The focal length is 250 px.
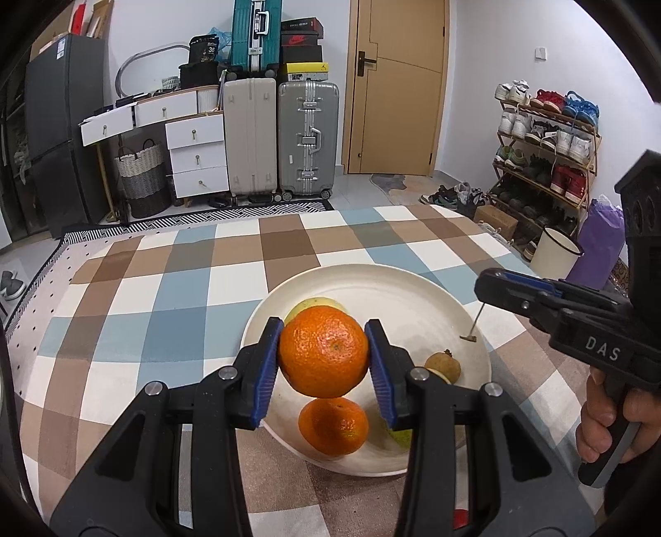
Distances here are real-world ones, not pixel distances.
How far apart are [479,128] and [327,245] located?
2.46 metres

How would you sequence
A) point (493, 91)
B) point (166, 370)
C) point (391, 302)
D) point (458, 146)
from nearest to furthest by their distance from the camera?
point (166, 370) → point (391, 302) → point (493, 91) → point (458, 146)

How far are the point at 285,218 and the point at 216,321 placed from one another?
10.46 inches

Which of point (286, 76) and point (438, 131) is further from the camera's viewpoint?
point (438, 131)

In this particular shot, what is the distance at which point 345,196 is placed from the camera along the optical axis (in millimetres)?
2039

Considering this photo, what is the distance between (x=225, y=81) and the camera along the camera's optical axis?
1.33 m

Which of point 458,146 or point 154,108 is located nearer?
point 154,108

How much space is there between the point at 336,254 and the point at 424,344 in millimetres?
200

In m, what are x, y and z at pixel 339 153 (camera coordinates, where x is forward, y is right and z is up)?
(2.354, 0.160, 1.037)

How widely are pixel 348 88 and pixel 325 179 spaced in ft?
3.40

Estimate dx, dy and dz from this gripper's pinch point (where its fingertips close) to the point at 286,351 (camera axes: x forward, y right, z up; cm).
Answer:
(-3.1, -1.5, -0.4)

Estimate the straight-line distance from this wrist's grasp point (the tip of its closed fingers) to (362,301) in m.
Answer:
0.18

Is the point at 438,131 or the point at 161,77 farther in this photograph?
the point at 438,131

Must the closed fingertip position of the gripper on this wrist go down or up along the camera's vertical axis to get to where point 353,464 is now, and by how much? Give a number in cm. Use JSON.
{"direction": "down", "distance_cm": 12.1}

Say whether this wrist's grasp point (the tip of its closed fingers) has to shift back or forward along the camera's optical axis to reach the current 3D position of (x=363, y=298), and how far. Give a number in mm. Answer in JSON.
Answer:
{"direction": "forward", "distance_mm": 178}

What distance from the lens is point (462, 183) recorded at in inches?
86.45

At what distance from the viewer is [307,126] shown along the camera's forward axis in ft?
5.03

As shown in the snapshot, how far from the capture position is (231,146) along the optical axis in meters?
1.55

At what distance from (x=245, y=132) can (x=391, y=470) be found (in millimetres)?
1808

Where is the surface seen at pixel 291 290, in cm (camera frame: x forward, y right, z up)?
(29.0, -3.7, -3.6)

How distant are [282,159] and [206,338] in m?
1.61

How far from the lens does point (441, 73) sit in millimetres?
1950

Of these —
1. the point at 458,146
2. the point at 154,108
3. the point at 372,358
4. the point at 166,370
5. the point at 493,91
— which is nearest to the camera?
the point at 372,358

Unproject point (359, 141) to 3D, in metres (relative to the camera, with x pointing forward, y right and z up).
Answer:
(2.308, 0.352, 1.157)

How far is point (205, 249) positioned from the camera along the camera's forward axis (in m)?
0.40

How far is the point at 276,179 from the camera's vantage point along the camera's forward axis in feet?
5.74

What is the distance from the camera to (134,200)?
1601 mm
